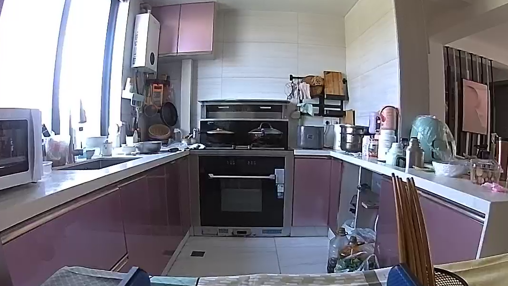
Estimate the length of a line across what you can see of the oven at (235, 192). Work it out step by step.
True size ~ 88.8 cm
Opposite edges: (192, 192), (292, 192)
Size in the image = 292 - 192 = 100 px
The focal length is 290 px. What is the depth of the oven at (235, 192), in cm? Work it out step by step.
Distance = focal length * true size / size in the image = 290 * 88.8 / 100 = 257.5 cm
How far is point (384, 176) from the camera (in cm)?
147.5
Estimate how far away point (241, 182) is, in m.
2.58
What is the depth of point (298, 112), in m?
2.97
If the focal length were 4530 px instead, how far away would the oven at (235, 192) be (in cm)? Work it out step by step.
Distance = focal length * true size / size in the image = 4530 * 88.8 / 100 = 4022.6 cm
